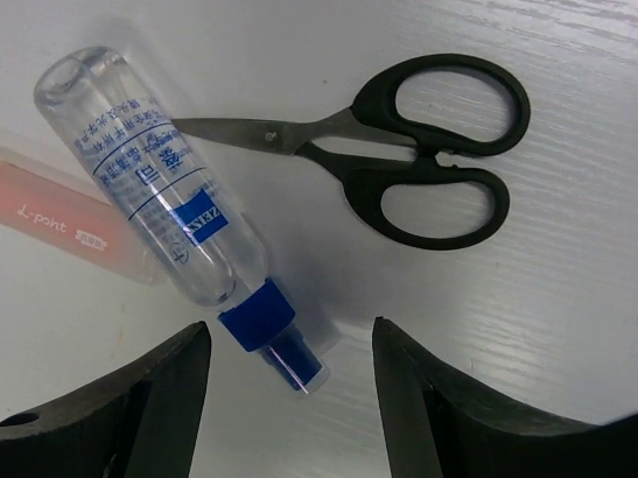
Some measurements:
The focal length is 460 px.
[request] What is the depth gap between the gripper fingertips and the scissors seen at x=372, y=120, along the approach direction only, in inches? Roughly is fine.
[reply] 2 inches
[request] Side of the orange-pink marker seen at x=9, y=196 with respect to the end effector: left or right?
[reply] left
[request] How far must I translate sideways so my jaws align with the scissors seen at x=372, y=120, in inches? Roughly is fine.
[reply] 1 inch to the right
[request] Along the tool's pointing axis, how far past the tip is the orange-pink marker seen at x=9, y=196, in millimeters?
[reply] 53 millimeters
